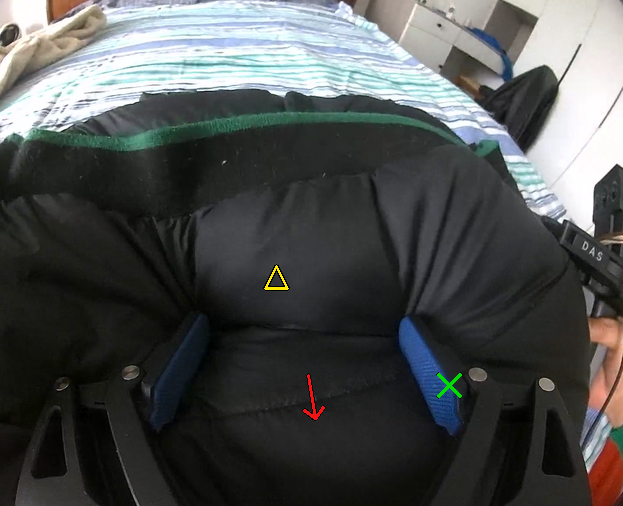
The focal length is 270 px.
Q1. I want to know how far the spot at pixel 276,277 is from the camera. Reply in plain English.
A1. 9.6 cm, roughly.

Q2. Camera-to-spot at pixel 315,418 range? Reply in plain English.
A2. I'd estimate 7.7 cm.

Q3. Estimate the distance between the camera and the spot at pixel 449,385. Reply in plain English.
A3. 6.4 cm.

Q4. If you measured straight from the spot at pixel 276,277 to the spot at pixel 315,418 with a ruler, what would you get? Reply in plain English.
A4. Looks like 5.2 cm.

